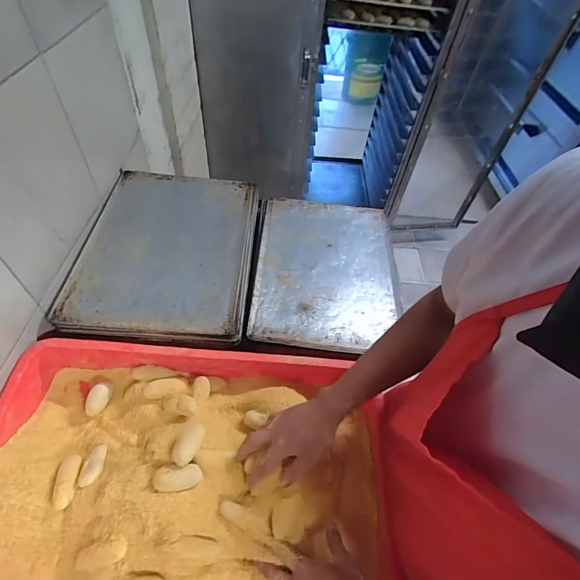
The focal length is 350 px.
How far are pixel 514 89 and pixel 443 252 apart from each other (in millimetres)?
874

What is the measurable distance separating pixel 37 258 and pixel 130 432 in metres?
0.345

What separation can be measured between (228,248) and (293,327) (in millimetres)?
238

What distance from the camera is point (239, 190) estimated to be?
88.5cm

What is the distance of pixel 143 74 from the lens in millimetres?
957

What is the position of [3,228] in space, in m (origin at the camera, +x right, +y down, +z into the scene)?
(-0.450, -0.096, 0.549)

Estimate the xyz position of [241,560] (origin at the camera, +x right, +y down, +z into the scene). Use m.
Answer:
(-0.066, 0.366, 0.471)

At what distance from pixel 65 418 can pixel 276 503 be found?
0.399 m

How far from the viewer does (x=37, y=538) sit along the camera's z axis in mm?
482

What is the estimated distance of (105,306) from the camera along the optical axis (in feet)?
2.133

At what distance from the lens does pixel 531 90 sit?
145.6cm

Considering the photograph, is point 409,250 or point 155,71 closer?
point 155,71

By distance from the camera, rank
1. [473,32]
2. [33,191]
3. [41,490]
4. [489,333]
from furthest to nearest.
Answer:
[473,32], [33,191], [41,490], [489,333]

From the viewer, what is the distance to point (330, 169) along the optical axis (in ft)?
7.550

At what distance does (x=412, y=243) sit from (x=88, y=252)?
186.1cm

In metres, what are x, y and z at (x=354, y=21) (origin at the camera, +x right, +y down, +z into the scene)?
(0.231, -0.963, 1.254)

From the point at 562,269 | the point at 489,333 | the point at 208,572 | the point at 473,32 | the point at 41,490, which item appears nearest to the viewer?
the point at 562,269

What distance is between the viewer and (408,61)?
1619 millimetres

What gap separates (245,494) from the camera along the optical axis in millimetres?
505

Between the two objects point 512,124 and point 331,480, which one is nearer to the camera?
point 331,480

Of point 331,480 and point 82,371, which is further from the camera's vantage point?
point 82,371

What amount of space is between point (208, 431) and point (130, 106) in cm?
83.5

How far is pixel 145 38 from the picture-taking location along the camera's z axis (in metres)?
0.978
